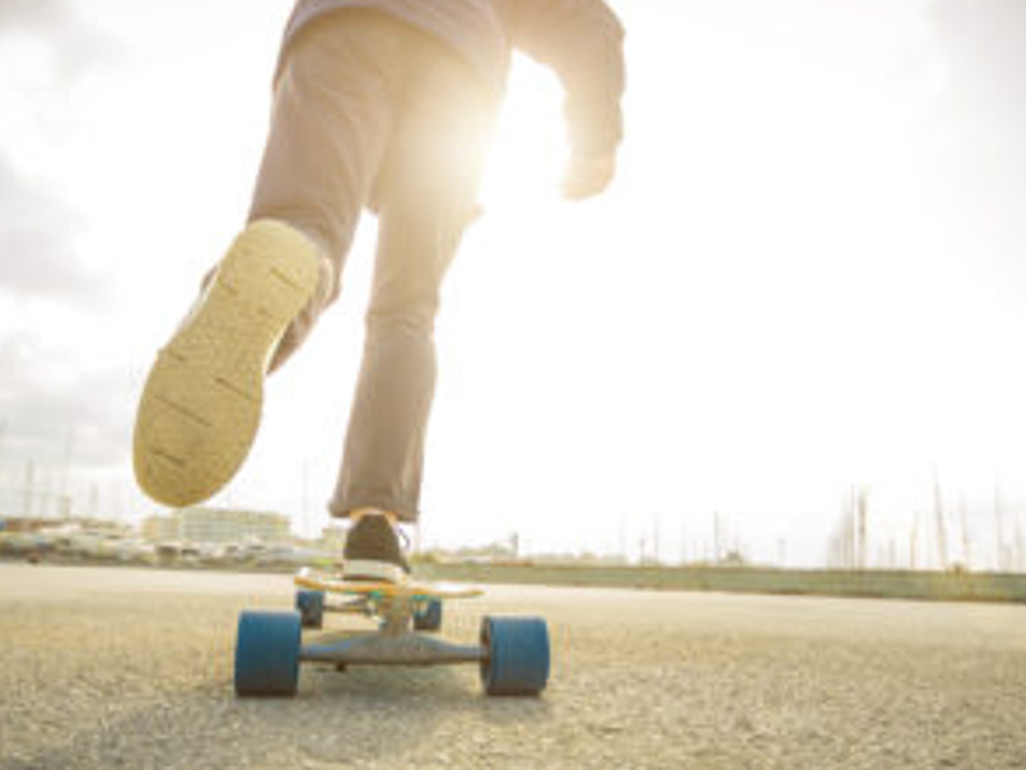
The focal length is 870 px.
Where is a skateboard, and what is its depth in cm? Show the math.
Pixel: (390, 638)
Endpoints: (239, 631), (548, 642)
Apparent size = √((548 - 239)² + (642 - 631)²) = 309 px
Physical size ≈ 28.5 cm
Distance from the camera = focal length · physical size / apparent size = 870 · 28.5 / 309 = 80.2 cm
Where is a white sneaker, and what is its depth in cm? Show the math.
Pixel: (222, 365)
Endpoints: (159, 498), (288, 225)
Apparent size = √((288 - 159)² + (498 - 225)²) = 302 px
Physical size ≈ 27.9 cm
Distance from the camera = focal length · physical size / apparent size = 870 · 27.9 / 302 = 80.4 cm
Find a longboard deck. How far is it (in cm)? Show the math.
Pixel: (383, 589)
Endpoints: (299, 582), (481, 593)
Apparent size = √((481 - 299)² + (593 - 582)²) = 182 px
Physical size ≈ 18.0 cm
Distance from the camera = focal length · physical size / apparent size = 870 · 18.0 / 182 = 86.0 cm
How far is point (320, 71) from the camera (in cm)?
96.8
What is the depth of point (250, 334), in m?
0.816
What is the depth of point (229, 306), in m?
0.814
